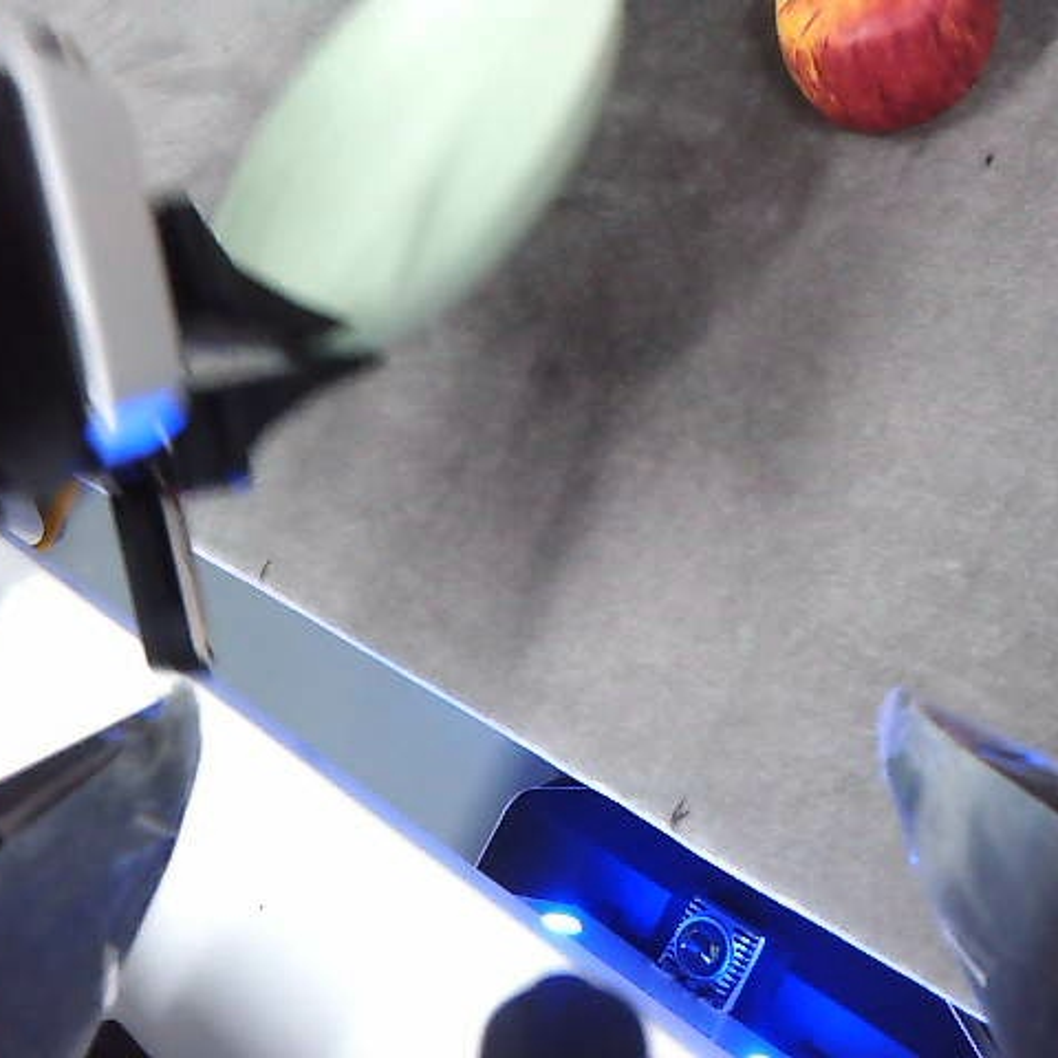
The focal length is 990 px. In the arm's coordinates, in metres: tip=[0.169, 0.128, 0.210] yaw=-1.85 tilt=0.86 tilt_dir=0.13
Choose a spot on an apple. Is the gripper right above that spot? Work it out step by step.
Apple: pixel (880, 65)
Going straight down, the gripper lands at: (823, 849)
Offset right in the picture ≈ 0.051 m
Offset up in the picture ≈ 0.234 m
Picture right, in the arm's axes = (cos(yaw), sin(yaw)) = (cos(-1.85), sin(-1.85)) = (-0.276, -0.961)
Picture up, in the arm's axes = (-sin(yaw), cos(yaw)) = (0.961, -0.276)
Move = offset right × picture right + offset up × picture up = 0.051 × (-0.276, -0.961) + 0.234 × (0.961, -0.276) = (0.211, -0.114) m
New position = tip + move = (0.169, 0.128) + (0.211, -0.114) = (0.380, 0.014) m
Distance to move = √(0.211² + (-0.114)²) = 0.240 m
Lined up (within 0.02 m)? 0.240 ≥ 0.02, so no
